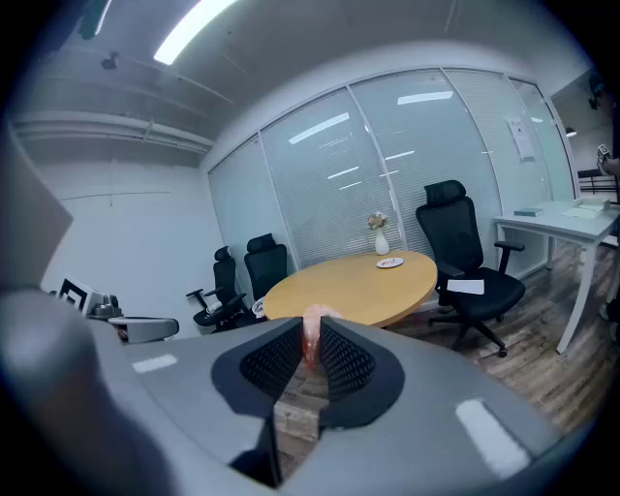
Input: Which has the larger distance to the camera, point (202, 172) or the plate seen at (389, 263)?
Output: point (202, 172)
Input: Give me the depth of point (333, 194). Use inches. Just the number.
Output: 50.9
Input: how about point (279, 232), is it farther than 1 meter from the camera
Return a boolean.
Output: true
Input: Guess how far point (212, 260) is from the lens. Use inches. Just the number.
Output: 75.5
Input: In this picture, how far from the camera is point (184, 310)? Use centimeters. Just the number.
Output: 145.2
